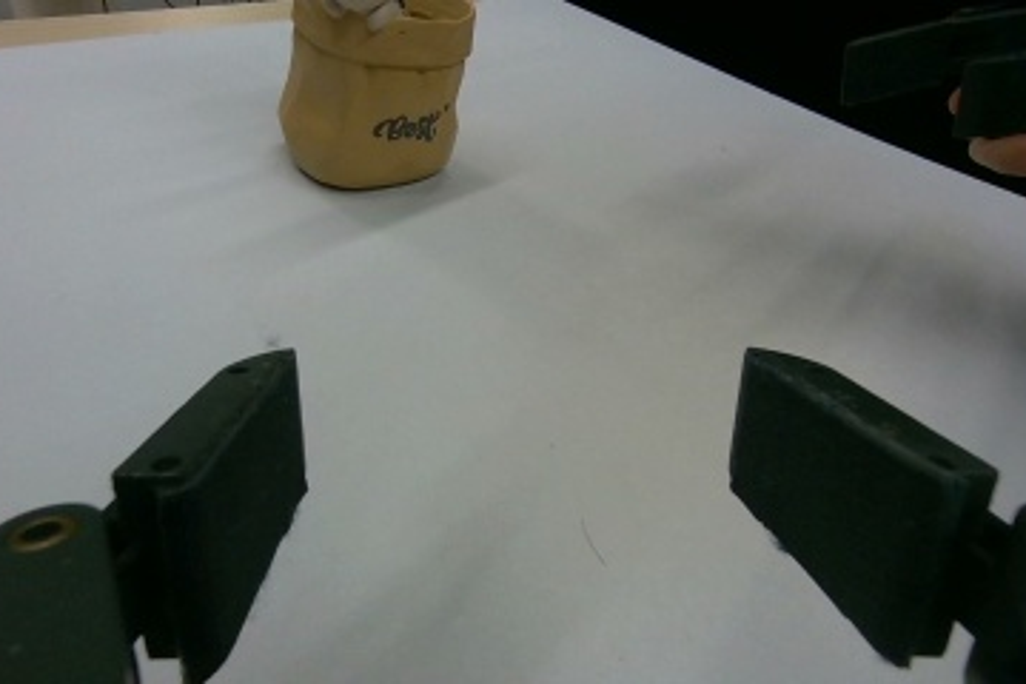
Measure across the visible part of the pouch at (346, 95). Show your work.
Actual span ≈ 7.8 cm
Edge pixels: (283, 95), (457, 95)
Apparent span = 457 - 283 = 174 px
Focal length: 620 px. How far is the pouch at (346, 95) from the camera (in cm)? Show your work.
Depth = focal length * actual span / apparent span = 620 * 7.8 / 174 = 27.8 cm
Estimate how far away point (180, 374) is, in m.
0.19
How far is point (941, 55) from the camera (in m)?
0.25
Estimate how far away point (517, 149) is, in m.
0.36
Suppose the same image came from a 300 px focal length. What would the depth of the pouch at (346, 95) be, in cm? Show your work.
Depth = focal length * actual span / apparent span = 300 * 7.8 / 174 = 13.4 cm
